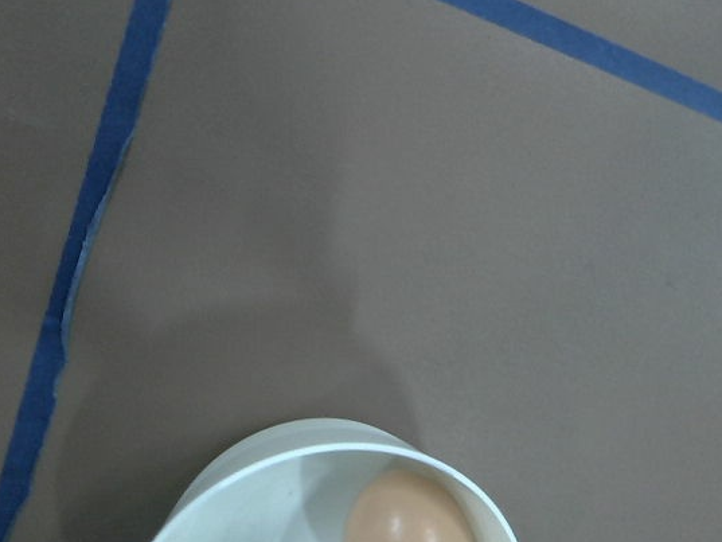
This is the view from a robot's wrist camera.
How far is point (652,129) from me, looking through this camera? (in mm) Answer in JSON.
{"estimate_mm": 235}
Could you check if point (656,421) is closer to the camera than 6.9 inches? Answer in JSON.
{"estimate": false}
